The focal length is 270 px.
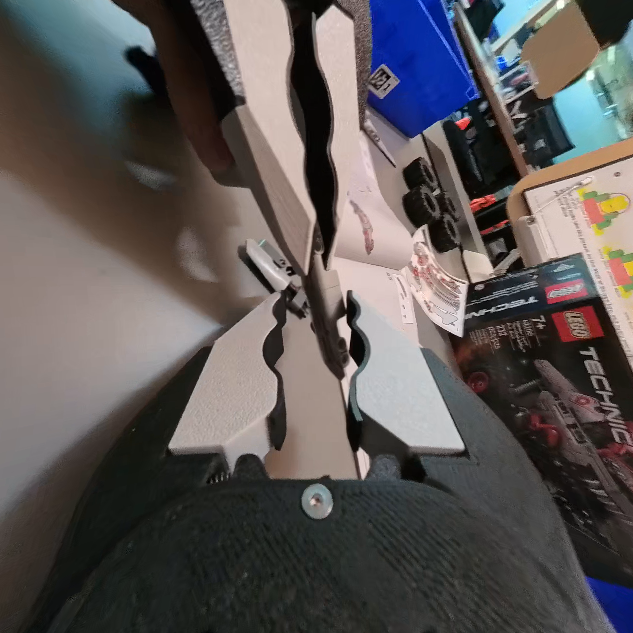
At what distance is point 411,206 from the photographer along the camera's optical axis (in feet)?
1.165

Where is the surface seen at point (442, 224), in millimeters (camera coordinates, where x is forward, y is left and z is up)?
(377, -179, 130)

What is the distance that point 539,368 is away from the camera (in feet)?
0.903

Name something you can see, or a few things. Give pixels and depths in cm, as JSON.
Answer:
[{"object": "beam", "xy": [325, 308], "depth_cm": 12.6}, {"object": "sticker sheet", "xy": [435, 287], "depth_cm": 35.4}]

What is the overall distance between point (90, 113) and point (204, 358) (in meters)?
0.146

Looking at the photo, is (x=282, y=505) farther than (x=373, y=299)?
No

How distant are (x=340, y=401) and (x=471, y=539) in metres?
0.147

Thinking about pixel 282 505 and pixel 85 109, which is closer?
pixel 282 505

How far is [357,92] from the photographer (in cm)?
11.8

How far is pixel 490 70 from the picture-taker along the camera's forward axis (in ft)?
5.694

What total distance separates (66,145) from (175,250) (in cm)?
6.2

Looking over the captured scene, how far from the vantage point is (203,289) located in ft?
0.482

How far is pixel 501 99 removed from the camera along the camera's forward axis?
4.997ft

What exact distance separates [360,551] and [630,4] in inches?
85.11

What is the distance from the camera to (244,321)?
0.106 metres

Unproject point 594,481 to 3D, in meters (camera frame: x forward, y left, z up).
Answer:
(0.251, -0.263, -0.156)

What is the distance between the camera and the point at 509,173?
1515 millimetres
